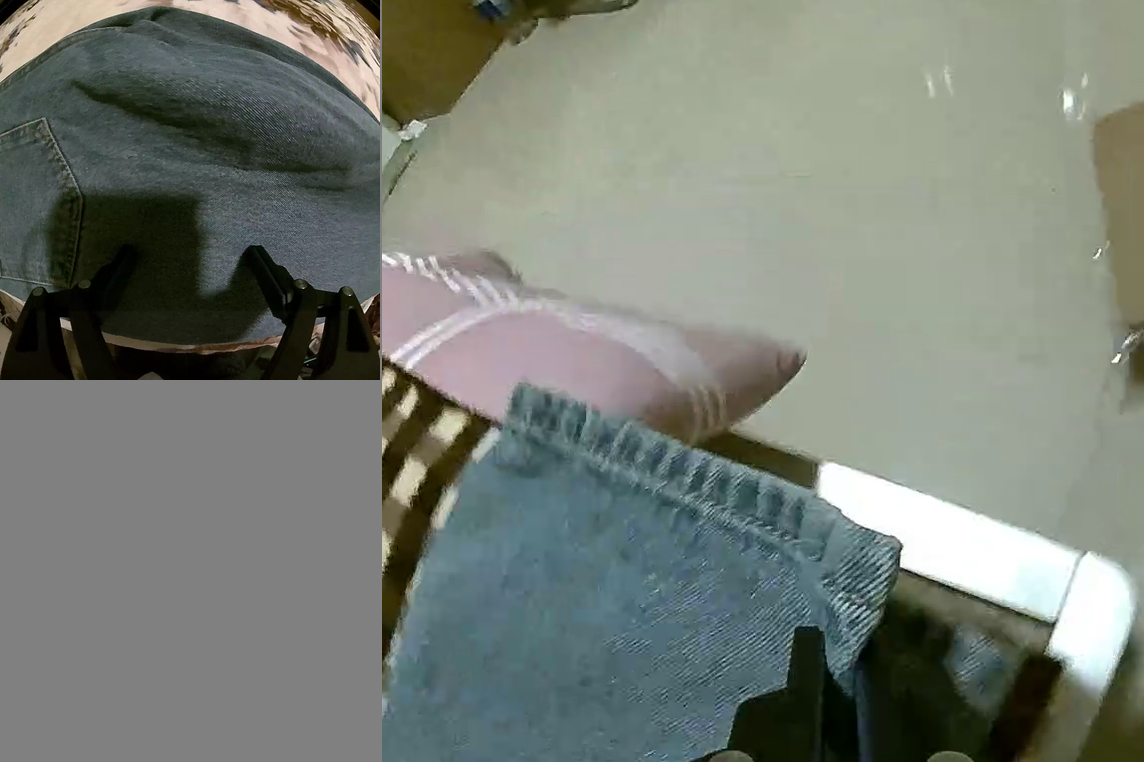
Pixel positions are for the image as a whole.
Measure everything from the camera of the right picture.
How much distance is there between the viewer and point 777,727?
0.078 m

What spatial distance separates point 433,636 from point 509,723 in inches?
1.50

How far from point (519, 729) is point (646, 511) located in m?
0.074

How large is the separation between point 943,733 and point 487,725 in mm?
138

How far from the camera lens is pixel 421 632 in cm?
15.9

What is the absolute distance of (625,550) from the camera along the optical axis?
0.151 m

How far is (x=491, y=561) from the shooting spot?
0.162 metres

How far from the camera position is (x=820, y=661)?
95mm

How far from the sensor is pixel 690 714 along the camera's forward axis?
0.423 feet

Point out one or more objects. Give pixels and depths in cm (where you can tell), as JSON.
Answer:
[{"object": "pink pillow", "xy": [525, 339]}, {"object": "pants", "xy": [601, 585], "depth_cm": 14.9}]

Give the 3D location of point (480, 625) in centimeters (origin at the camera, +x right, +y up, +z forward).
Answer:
(-8.5, -6.7, 15.5)

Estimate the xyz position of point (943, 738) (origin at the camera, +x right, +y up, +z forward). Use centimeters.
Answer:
(2.4, -4.8, 7.1)

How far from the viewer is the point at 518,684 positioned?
5.77 inches

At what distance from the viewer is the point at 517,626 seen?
0.152 meters
